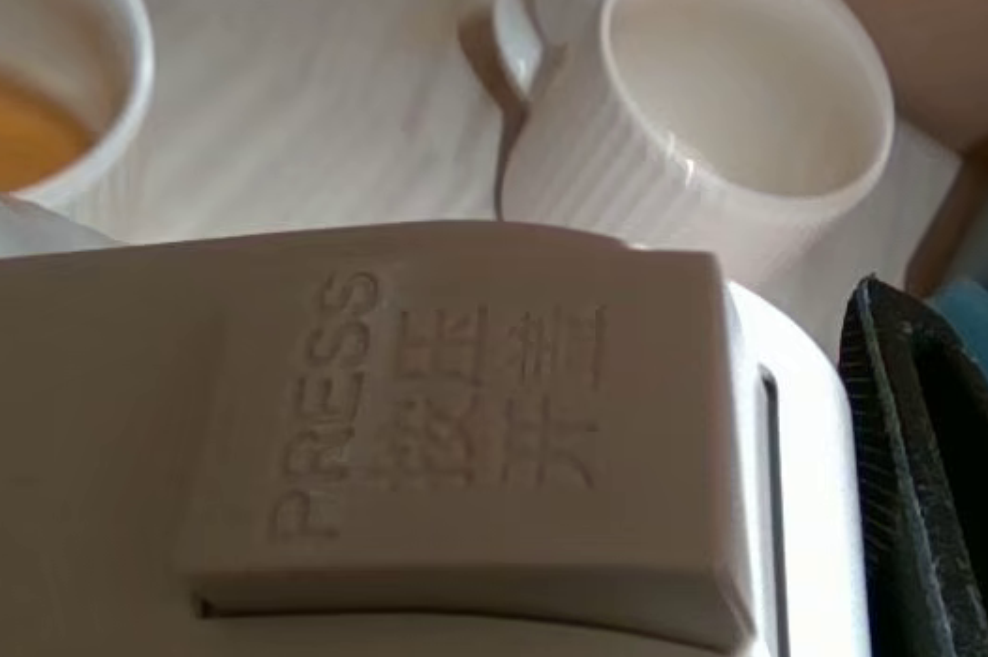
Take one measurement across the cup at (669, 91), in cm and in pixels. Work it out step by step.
Actual size ≈ 13.1 cm
Endpoints: (498, 45), (889, 151)
Size in the image = √((889 - 498)² + (151 - 45)²) = 405 px
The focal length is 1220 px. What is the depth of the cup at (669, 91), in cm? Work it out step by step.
Depth = focal length · actual size / size in the image = 1220 · 13.1 / 405 = 39.5 cm
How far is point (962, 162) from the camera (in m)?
0.508
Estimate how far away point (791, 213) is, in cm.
33.0
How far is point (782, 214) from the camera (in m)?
0.330
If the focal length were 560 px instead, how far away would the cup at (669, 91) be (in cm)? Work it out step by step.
Depth = focal length · actual size / size in the image = 560 · 13.1 / 405 = 18.1 cm
